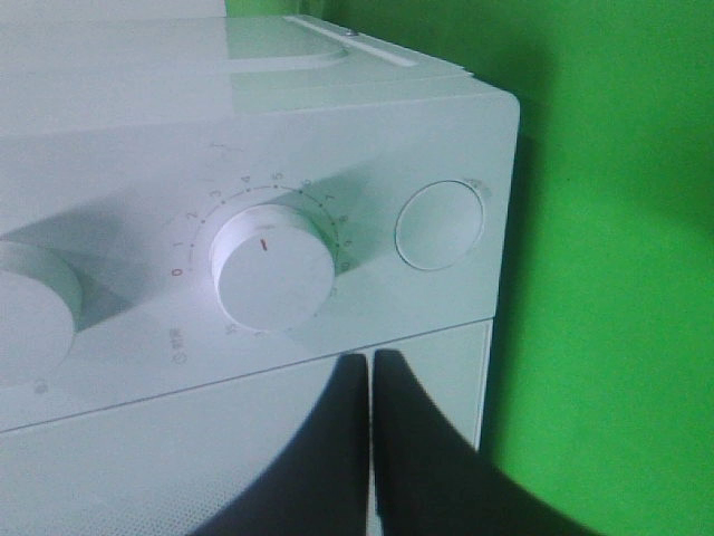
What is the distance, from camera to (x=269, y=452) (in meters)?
0.221

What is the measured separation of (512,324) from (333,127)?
0.119 metres

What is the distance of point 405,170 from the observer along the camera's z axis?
0.182m

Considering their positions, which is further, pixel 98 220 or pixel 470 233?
pixel 470 233

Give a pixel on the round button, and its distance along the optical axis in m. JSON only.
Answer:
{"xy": [440, 226], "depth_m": 0.195}

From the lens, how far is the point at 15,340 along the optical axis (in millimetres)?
154

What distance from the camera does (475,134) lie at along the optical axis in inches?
7.28

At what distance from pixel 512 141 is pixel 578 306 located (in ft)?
0.203

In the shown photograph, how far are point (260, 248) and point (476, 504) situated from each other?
0.362 ft

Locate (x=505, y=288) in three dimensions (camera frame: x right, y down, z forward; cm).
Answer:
(6.3, 1.7, 23.7)

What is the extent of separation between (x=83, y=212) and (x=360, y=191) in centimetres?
8.2

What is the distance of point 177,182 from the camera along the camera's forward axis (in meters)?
0.163

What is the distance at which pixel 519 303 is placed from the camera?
9.00 inches

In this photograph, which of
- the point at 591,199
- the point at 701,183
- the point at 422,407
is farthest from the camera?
the point at 591,199

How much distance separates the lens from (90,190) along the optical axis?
0.157 meters

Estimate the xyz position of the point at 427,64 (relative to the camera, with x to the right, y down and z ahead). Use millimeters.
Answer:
(30, -78, 237)

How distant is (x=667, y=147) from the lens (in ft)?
0.504

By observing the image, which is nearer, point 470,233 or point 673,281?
point 673,281
